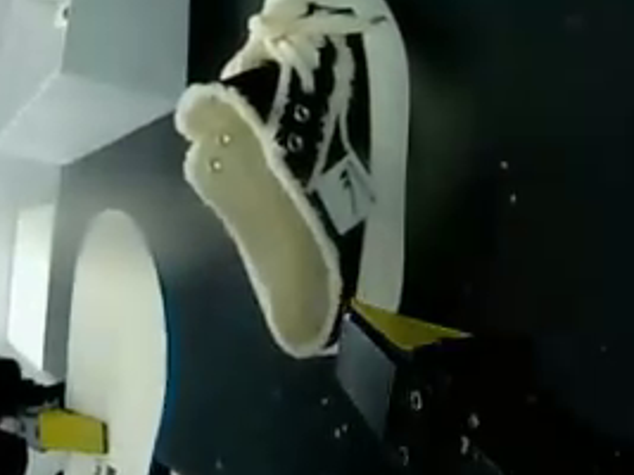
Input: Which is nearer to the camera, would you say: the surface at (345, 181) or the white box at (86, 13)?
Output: the surface at (345, 181)
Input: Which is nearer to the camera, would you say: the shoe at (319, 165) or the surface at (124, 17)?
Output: the shoe at (319, 165)
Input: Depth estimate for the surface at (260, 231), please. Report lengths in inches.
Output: roughly 12.2 inches
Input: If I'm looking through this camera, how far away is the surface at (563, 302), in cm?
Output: roughly 23.3 centimeters
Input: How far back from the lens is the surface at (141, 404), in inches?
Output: roughly 9.5 inches
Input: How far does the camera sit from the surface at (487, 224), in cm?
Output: roughly 26.6 centimeters
